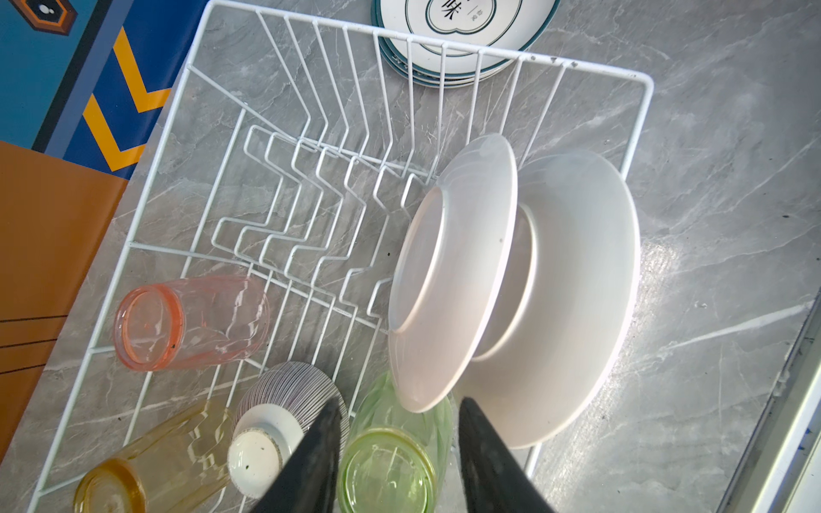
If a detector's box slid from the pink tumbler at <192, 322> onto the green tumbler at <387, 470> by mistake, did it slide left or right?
right
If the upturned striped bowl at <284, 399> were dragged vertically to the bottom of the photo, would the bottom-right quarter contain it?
no
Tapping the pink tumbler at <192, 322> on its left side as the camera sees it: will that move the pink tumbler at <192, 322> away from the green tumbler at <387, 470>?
no
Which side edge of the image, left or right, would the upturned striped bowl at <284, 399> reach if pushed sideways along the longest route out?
right
